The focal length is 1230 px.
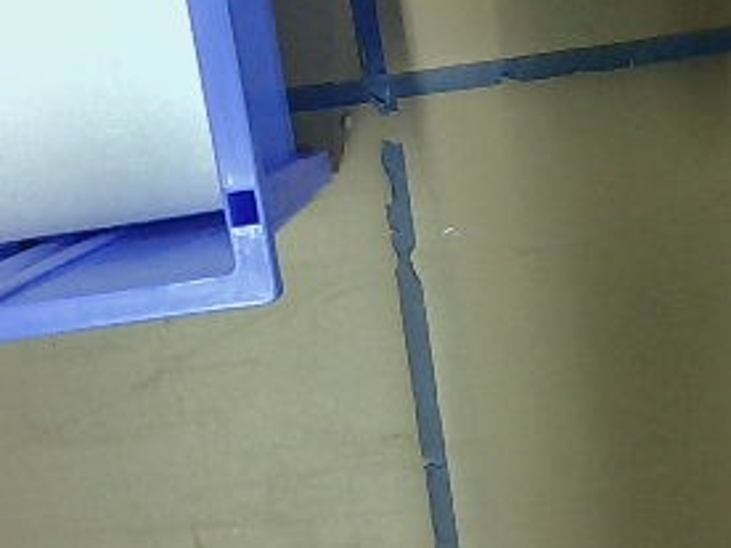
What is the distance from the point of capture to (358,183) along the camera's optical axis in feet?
1.627

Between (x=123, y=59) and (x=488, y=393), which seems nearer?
(x=123, y=59)

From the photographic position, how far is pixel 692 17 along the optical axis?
1.530 feet

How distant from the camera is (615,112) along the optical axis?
0.477 m

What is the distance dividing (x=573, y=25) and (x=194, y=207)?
0.534ft

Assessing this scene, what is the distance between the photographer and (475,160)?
48.8 centimetres

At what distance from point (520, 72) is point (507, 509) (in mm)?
181

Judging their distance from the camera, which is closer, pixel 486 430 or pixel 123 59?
pixel 123 59

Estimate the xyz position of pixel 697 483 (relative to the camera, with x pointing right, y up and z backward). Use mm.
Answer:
(137, -86, -501)

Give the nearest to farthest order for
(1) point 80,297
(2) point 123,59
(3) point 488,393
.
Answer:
1. (1) point 80,297
2. (2) point 123,59
3. (3) point 488,393

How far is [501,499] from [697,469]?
8.2 centimetres

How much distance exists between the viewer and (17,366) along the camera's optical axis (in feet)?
1.736

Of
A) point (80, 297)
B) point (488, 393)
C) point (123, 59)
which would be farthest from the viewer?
point (488, 393)

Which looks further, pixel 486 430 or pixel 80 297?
pixel 486 430

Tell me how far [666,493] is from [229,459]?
0.183 meters

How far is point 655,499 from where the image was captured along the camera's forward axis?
504 millimetres

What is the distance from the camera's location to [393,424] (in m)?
0.513

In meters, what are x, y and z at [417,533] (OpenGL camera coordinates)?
(0.022, -0.109, -0.520)

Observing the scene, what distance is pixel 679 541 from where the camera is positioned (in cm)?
50.6

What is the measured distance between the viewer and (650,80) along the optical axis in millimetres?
473

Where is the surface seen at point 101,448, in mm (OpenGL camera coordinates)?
(-111, -74, -531)

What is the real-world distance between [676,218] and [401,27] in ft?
0.438

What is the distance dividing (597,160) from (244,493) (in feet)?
0.668
